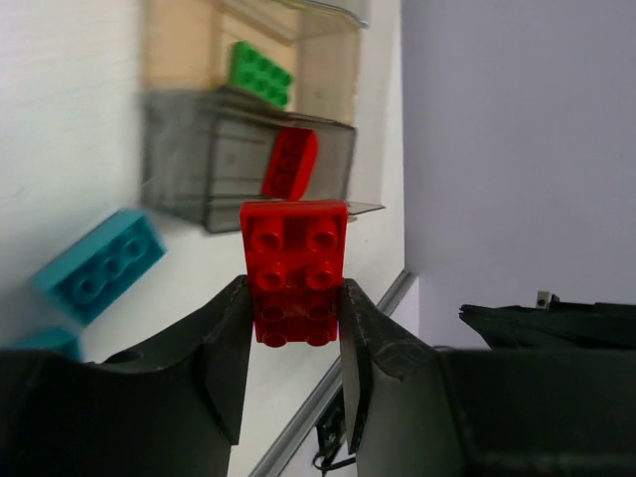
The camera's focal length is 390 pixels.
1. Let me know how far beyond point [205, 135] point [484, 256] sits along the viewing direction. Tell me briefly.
Just about 48.9 centimeters.
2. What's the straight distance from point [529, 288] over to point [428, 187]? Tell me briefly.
25.0 centimeters
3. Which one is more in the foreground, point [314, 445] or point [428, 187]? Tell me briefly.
Point [314, 445] is closer to the camera.
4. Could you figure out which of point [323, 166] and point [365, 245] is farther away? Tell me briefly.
It's point [365, 245].
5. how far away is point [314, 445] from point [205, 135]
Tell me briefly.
Roughly 45.5 centimeters in a straight line.
